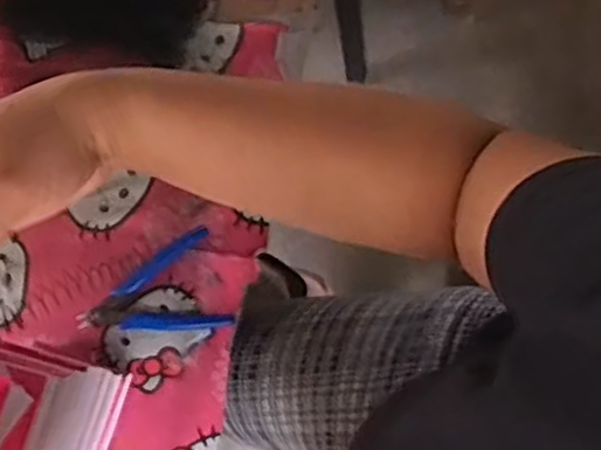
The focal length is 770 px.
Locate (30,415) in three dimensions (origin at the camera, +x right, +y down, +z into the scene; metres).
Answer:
(-0.158, 0.113, 0.473)

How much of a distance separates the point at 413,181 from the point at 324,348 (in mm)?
256

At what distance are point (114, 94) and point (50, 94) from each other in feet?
0.093

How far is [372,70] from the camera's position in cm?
144.8

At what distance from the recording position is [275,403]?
0.639m

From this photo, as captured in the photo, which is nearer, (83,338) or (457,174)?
(457,174)

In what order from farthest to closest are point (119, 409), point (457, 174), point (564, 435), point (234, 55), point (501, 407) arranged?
1. point (234, 55)
2. point (119, 409)
3. point (457, 174)
4. point (501, 407)
5. point (564, 435)

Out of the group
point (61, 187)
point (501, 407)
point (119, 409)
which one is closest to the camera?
point (501, 407)

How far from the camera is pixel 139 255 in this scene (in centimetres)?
66.0

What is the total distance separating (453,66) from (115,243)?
3.147 ft

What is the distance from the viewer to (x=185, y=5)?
698 mm

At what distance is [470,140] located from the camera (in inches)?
15.81

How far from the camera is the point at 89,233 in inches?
26.38

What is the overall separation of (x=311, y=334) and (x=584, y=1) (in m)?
1.069

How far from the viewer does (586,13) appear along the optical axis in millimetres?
1426

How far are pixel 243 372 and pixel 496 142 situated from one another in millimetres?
332

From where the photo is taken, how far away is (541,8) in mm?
1438

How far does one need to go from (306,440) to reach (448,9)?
1006 mm

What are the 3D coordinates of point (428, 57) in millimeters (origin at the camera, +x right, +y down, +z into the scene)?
(244, -317, 1463)

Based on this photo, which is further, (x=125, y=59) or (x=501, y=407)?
(x=125, y=59)

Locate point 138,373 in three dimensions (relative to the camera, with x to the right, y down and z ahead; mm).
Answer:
(-128, 119, 633)

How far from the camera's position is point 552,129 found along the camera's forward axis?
5.009 ft
